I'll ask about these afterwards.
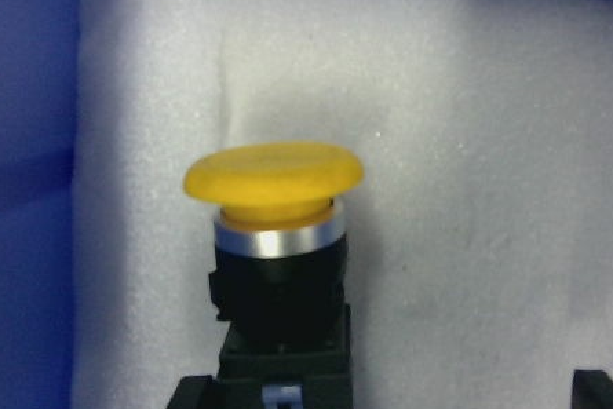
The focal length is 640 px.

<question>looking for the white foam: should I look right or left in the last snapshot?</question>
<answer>right</answer>
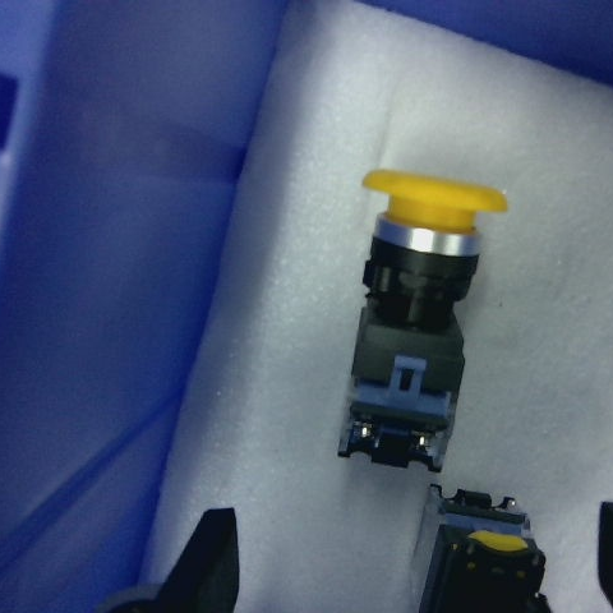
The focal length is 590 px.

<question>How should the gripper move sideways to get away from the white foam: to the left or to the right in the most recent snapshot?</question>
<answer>left</answer>
